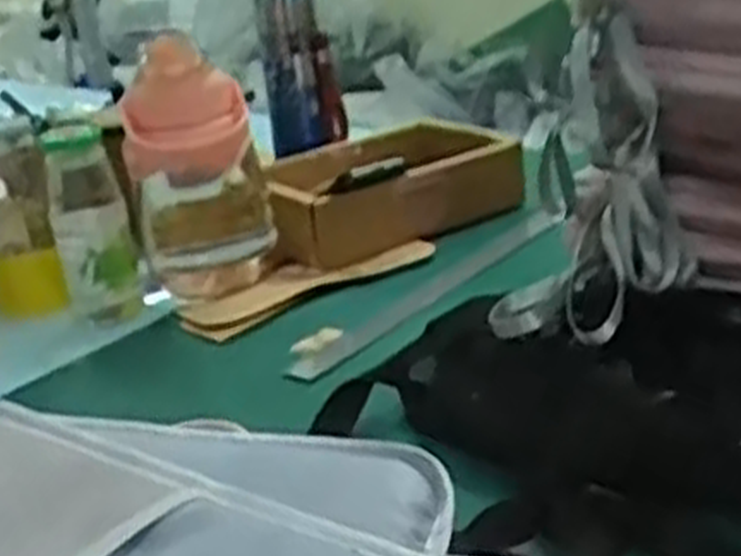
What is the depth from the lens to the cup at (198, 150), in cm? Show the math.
Edge pixels: (161, 33), (224, 294)
Actual size parallel to the image plane ≈ 21.7 cm
Size in the image = √((224 - 161)² + (294 - 33)²) = 268 px
Focal length ≈ 1140 px
Distance = focal length × actual size / size in the image = 1140 × 21.7 / 268 = 92.3 cm
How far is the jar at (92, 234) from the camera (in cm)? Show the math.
Edge pixels: (67, 124), (116, 320)
Actual size parallel to the image plane ≈ 16.6 cm
Size in the image = √((116 - 67)² + (320 - 124)²) = 202 px
Distance = focal length × actual size / size in the image = 1140 × 16.6 / 202 = 93.7 cm
